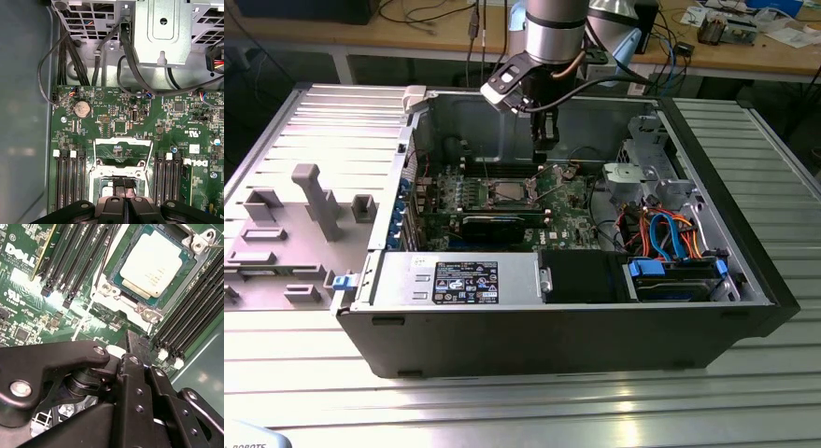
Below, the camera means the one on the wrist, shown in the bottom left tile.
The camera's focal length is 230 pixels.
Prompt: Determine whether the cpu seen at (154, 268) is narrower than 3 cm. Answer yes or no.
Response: no

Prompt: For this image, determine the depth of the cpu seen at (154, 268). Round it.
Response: Roughly 20 cm.

